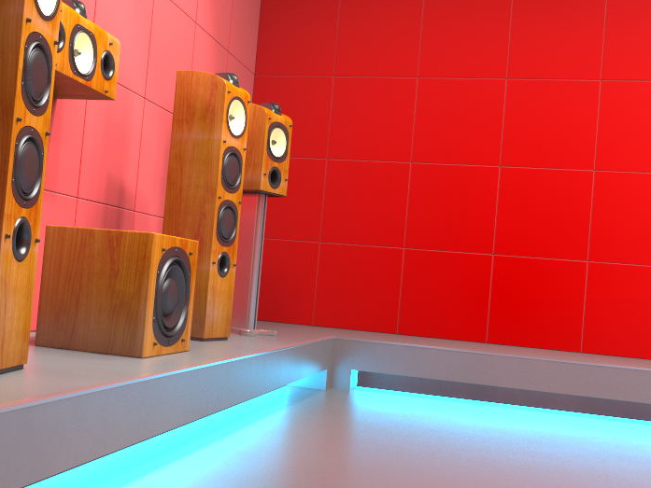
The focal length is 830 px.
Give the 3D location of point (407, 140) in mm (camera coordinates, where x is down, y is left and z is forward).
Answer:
(-603, -476, 4862)

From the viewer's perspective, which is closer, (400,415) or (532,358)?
(400,415)

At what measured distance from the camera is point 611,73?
4.65 meters

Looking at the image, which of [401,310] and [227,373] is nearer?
[227,373]

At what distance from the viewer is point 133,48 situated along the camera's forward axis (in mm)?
3459

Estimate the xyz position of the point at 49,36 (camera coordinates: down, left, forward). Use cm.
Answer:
(-48, 63, 187)

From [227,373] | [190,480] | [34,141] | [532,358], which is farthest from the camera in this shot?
[532,358]

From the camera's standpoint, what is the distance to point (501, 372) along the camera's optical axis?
389cm

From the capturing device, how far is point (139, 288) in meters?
2.33

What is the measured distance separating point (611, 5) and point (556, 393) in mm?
2181

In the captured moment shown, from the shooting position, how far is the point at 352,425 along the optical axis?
3015 millimetres

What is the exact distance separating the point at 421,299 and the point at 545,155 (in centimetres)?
106

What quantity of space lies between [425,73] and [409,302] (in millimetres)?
1337

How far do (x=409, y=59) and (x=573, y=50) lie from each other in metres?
0.91

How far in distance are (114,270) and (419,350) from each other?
1.98m

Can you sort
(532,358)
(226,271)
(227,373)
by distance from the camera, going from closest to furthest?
(227,373)
(226,271)
(532,358)

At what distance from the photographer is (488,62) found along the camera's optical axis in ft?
15.7

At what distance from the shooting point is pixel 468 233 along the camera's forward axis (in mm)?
4756

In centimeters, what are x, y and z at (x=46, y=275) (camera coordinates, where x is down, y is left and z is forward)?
(9, 82, 240)

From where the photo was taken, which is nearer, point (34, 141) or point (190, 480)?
point (34, 141)

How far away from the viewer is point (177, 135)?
320 centimetres

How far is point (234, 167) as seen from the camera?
10.6ft

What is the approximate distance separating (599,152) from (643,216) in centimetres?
41
